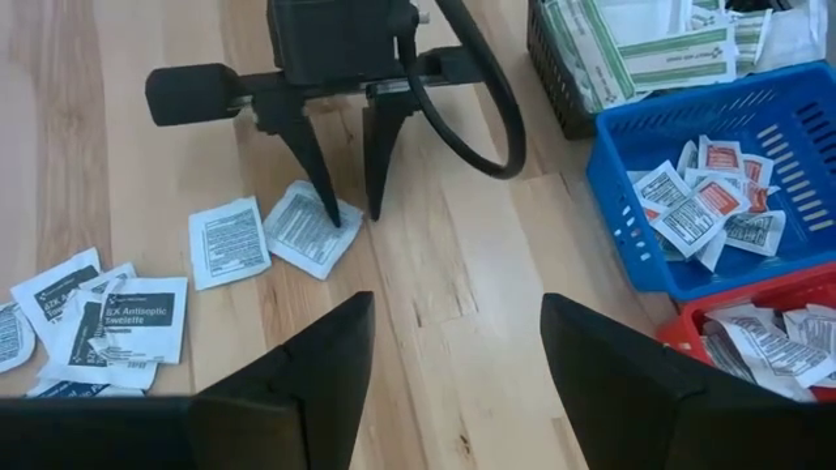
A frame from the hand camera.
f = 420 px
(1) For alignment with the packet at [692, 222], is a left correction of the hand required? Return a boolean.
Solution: False
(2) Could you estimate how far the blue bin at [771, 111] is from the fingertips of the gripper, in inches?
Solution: 11.8 in
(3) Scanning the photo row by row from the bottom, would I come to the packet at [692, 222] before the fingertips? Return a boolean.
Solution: False
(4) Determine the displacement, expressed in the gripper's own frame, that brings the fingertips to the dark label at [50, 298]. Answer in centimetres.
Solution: 23.6 cm to the left, 6.9 cm down, 13.0 cm forward
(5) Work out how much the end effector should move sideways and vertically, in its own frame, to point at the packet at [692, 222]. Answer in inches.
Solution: 6.3 in to the right, 1.1 in down
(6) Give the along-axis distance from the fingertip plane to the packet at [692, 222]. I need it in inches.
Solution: 6.1 in
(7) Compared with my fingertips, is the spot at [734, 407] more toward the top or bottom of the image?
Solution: Bottom
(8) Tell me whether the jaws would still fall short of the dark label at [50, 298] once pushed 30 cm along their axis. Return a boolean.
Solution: False
